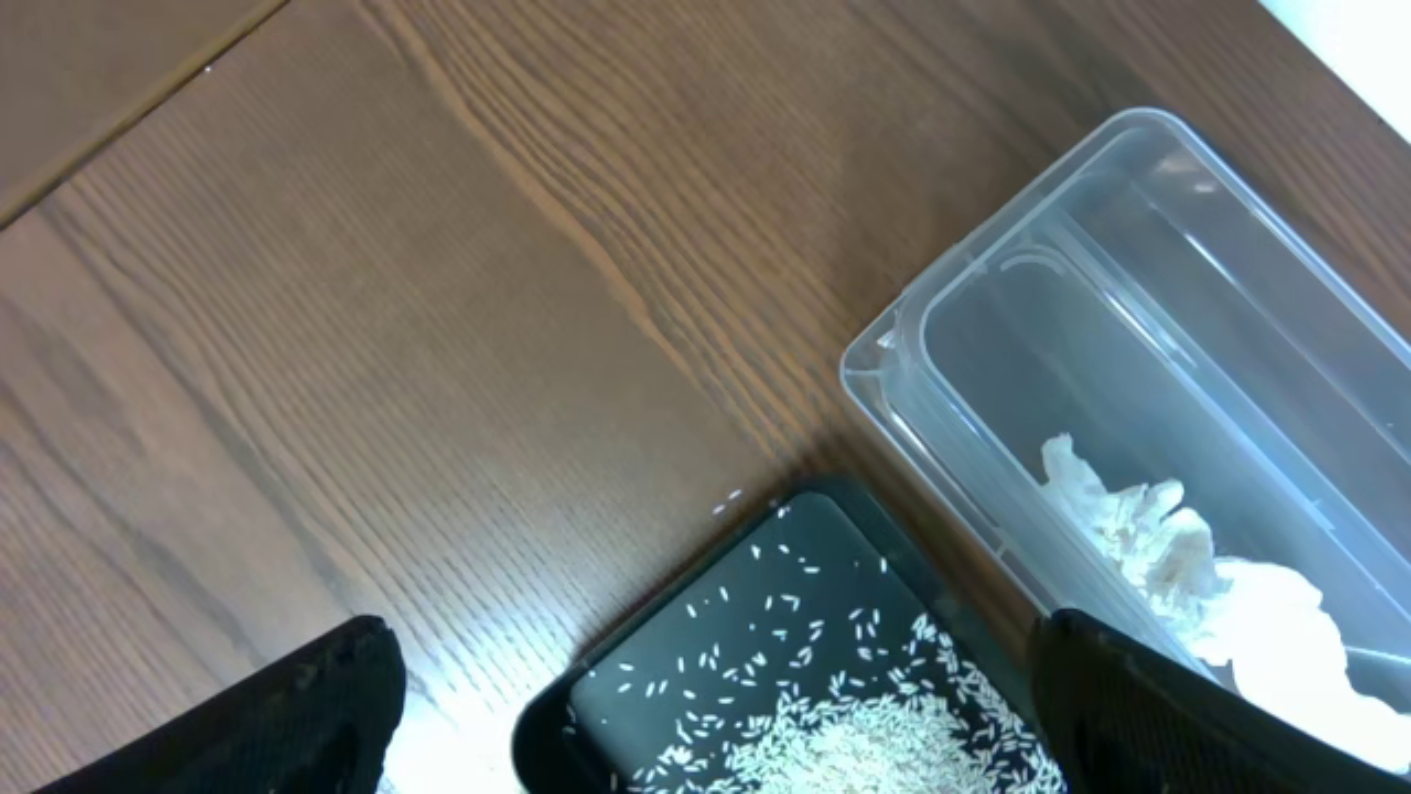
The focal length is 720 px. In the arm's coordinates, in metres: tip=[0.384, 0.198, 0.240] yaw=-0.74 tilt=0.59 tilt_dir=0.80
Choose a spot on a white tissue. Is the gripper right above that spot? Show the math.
White tissue: pixel (1237, 605)
Going straight down, the gripper lands at: (696, 536)
Gap right in the image ≈ 0.227 m
Gap up in the image ≈ -0.024 m
Image right, in the arm's axes = (cos(yaw), sin(yaw)) = (cos(-0.74), sin(-0.74)) = (0.738, -0.674)
Image up, in the arm's axes = (-sin(yaw), cos(yaw)) = (0.674, 0.738)
Move = gap right × image right + gap up × image up = 0.227 × (0.738, -0.674) + (-0.024) × (0.674, 0.738) = (0.151, -0.171) m
New position = tip + move = (0.384, 0.198) + (0.151, -0.171) = (0.535, 0.027) m
Length of the move = √(0.151² + (-0.171)²) = 0.228 m
Lined up (within 0.02 m)? 0.228 ≥ 0.02, so no
